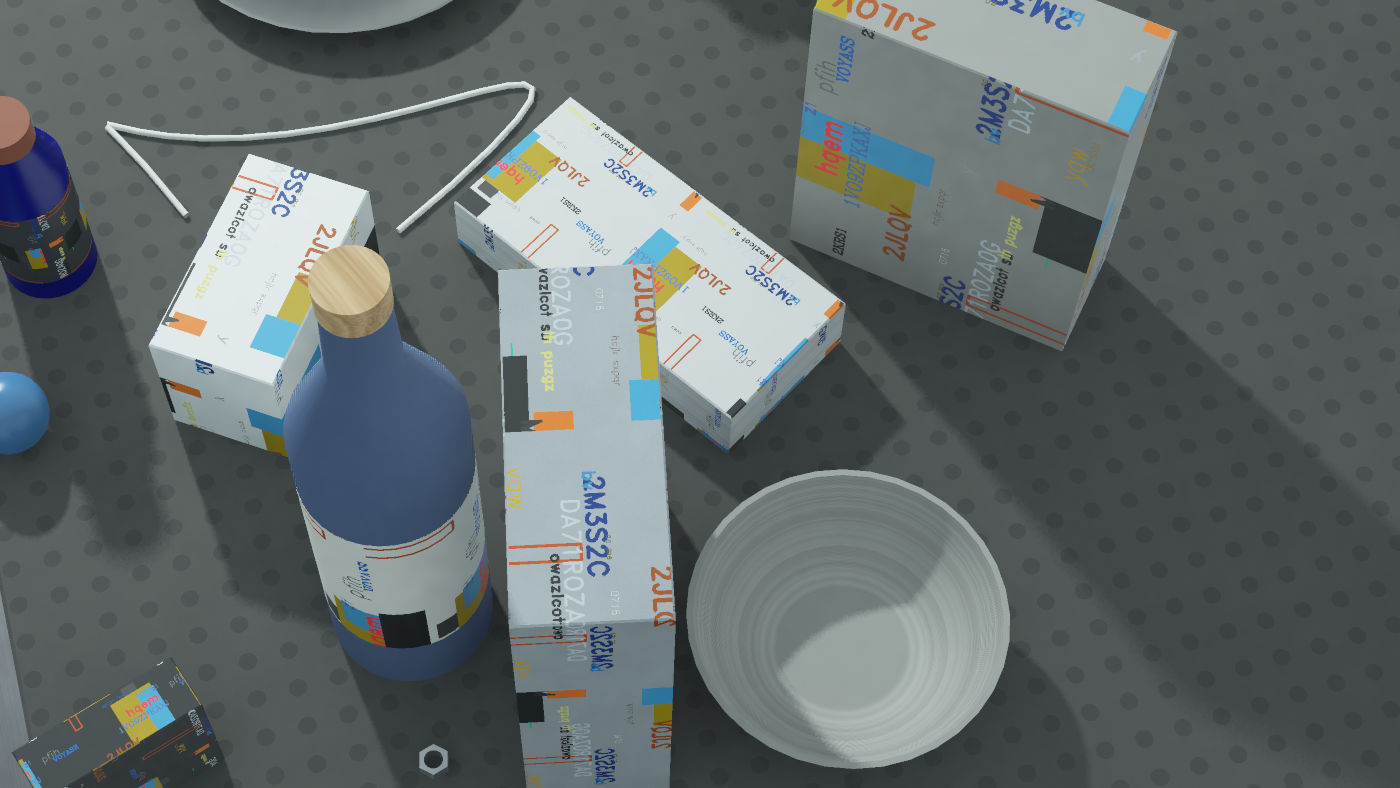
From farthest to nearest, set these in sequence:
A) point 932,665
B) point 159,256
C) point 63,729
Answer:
point 159,256
point 932,665
point 63,729

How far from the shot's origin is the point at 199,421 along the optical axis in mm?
1216

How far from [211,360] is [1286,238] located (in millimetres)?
549

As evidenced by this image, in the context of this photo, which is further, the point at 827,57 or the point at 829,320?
the point at 829,320

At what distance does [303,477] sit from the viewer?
100.5 centimetres

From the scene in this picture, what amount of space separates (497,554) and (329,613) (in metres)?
0.08

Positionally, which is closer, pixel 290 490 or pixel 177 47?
pixel 290 490

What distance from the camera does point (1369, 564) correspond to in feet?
3.95

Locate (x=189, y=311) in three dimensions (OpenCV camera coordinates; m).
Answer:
(-0.238, -0.039, 1.168)

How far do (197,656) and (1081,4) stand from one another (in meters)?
0.51

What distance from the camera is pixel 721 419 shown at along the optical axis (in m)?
1.20

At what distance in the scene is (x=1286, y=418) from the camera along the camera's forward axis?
1.24m

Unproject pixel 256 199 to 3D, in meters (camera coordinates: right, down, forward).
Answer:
(-0.213, -0.093, 1.198)

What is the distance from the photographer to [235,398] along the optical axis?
1178 mm

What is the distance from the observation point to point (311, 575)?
3.899 ft

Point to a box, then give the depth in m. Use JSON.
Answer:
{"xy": [255, 301], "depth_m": 1.171}

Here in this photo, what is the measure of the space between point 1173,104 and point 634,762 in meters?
0.48

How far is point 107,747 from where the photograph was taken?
1.07m
